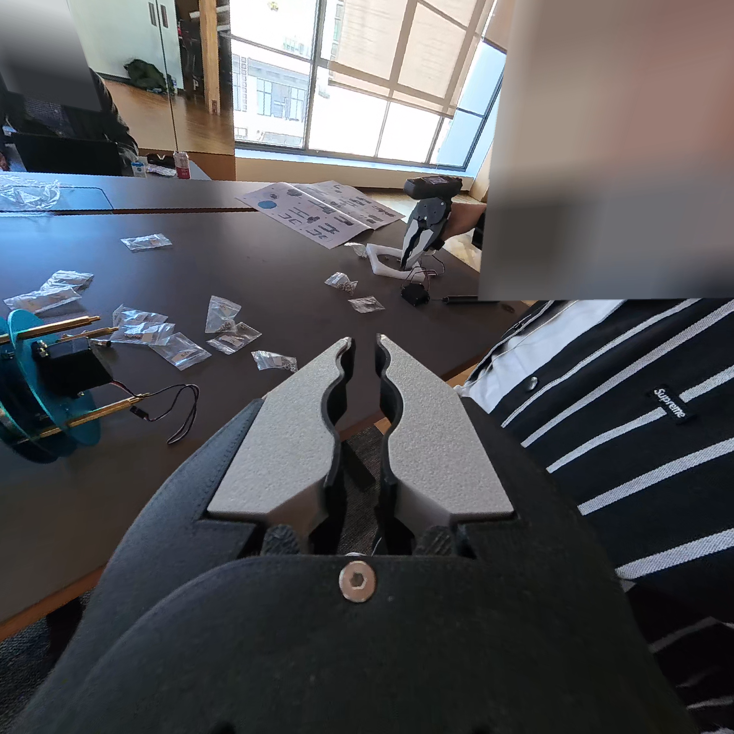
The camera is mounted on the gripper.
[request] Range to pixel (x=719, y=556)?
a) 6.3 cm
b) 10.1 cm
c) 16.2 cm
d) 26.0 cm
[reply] c
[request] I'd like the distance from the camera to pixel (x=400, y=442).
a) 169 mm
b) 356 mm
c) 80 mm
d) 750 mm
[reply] c
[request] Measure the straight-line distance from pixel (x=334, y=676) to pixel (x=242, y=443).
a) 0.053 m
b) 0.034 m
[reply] a
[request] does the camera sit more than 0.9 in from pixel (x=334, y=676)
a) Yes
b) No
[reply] a
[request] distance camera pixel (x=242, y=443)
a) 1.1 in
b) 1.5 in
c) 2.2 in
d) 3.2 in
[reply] d
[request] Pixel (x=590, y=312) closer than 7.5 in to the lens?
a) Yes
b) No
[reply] b
